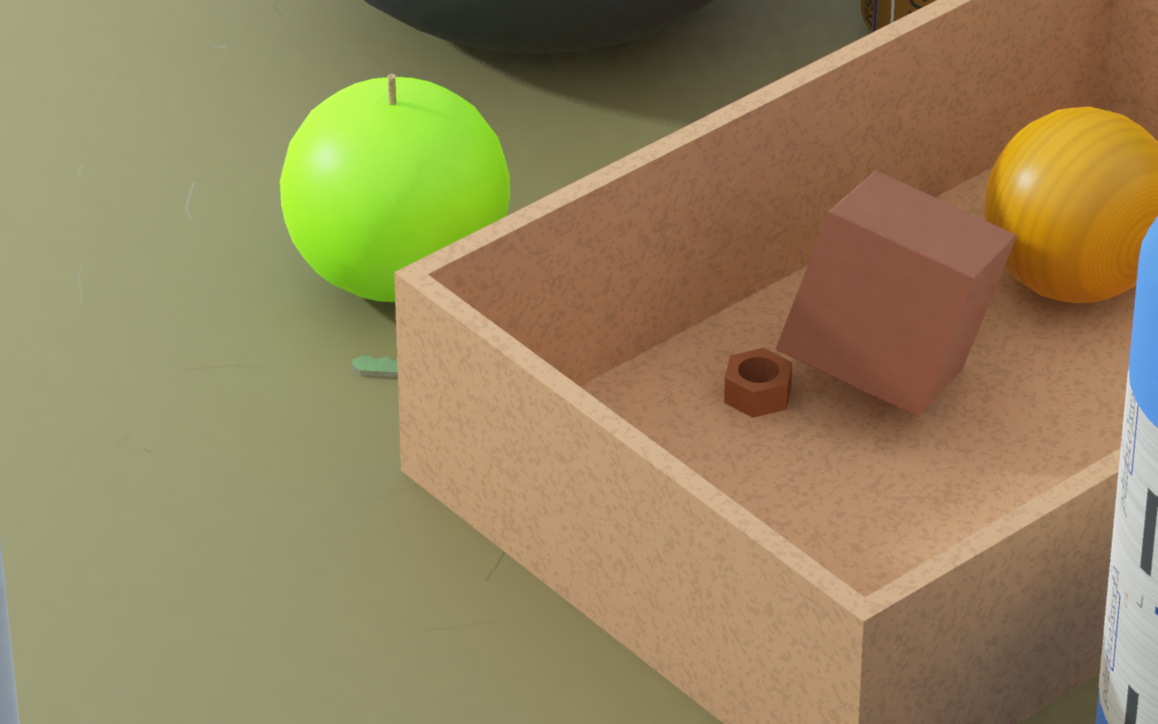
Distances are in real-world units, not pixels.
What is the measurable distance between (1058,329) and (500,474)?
0.20 m

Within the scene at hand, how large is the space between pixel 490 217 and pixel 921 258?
145 mm

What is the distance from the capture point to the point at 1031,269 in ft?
4.67

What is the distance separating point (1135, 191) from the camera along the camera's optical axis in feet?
4.63

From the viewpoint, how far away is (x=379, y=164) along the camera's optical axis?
1.41m

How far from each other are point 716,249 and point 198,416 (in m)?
0.17

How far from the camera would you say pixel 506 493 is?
1345mm

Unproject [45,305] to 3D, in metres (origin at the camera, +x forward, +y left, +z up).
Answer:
(1.454, 0.168, 0.018)

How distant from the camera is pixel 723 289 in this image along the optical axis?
4.727ft

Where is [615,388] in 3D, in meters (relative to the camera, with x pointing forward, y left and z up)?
(1.416, -0.011, -0.008)

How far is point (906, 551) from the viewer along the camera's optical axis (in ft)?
4.45

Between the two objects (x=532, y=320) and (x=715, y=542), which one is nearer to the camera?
(x=715, y=542)

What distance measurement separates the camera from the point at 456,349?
1333 mm

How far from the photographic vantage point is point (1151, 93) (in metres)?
1.51

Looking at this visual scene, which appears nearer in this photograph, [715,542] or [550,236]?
[715,542]

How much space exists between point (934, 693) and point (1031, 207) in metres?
0.21

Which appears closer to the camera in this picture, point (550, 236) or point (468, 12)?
point (550, 236)
